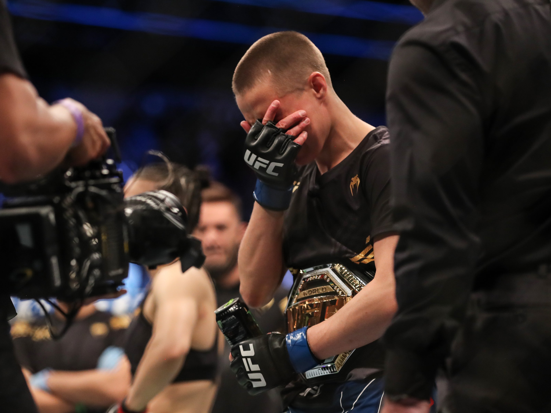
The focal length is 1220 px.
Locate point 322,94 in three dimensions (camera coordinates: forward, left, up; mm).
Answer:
(2833, -109, 260)

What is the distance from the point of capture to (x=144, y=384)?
447 centimetres

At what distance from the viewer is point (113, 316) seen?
5.70m

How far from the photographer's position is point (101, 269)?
2.17 meters

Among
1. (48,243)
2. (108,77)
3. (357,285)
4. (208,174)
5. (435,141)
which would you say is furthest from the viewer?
(108,77)

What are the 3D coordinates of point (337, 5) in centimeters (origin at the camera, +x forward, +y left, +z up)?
(635, -32, 104)

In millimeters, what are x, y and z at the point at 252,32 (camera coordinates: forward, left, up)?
(6575, 125, 938)

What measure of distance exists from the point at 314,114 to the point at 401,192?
113cm

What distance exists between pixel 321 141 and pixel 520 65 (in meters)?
1.15

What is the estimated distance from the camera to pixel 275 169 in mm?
2643

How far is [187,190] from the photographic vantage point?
4.70m

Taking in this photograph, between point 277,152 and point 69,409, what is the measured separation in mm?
3144

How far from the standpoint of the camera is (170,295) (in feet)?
15.3

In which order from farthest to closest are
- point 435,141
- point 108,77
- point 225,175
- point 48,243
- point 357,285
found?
point 225,175
point 108,77
point 357,285
point 48,243
point 435,141

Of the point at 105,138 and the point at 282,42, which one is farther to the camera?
the point at 282,42

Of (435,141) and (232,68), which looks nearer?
(435,141)

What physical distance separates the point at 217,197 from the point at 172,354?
1.23m

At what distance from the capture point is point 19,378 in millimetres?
2025

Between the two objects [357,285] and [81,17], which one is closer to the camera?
[357,285]

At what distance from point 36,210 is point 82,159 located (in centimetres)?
25

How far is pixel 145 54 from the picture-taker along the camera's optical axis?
6447 millimetres

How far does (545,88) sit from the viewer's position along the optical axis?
1645 mm

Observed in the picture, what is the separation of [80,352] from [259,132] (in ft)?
9.91
